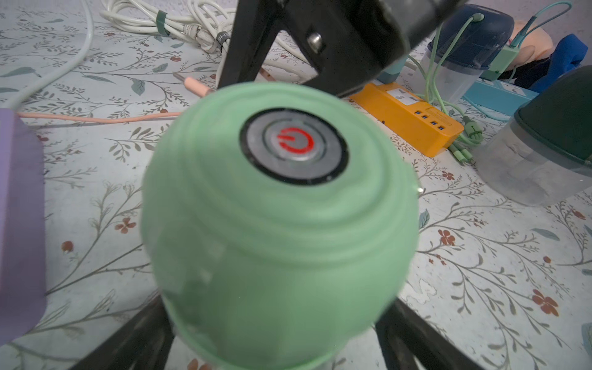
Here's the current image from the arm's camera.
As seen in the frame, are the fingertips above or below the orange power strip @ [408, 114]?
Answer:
Below.
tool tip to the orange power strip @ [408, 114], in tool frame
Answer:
Right 15.4 cm, up 4.4 cm, forward 19.7 cm.
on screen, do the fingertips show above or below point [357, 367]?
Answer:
Above.
